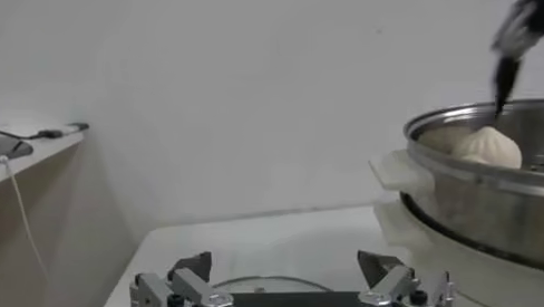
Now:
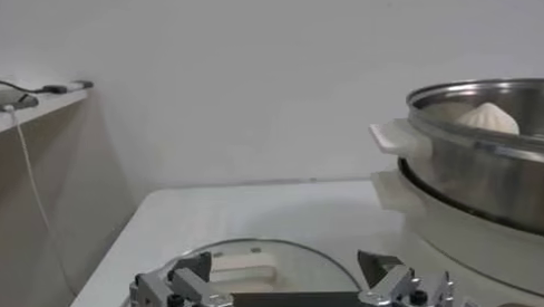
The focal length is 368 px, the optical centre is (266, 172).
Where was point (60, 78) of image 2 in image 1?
[56, 122]
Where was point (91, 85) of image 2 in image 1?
[87, 126]
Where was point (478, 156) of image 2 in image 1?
[482, 191]
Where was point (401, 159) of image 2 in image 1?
[404, 193]
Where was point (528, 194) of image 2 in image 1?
[538, 230]
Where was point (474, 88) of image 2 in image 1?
[472, 112]
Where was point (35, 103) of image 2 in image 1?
[29, 151]
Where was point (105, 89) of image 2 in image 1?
[101, 130]
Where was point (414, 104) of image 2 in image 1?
[411, 135]
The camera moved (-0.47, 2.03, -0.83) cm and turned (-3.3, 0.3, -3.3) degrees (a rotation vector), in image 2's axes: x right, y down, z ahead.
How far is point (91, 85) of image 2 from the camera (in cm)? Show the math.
Same point in image 1: (87, 126)
Lens distortion: small
Corrected for the turn = (87, 126) rotated by (3.3, -0.3, 3.3) degrees = (86, 94)
Disparity in y = 94 - 85 = 9 px, too small to triangulate
Depth by eye: about 69.1 cm
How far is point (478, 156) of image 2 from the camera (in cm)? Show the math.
Same point in image 1: (482, 191)
Lens distortion: small
Corrected for the turn = (482, 191) rotated by (3.3, -0.3, 3.3) degrees = (478, 182)
Disparity in y = 182 - 156 = 26 px
Pixels from centre = 182 - 172 = 10 px
Depth = (focal length * move down - pixels from centre * move ahead) / disparity = (368 * 2.03 - 10 * (-0.83)) / 26 = (747.04 - (-8.3)) / 26 = 755.34 / 26 = 29.1 cm
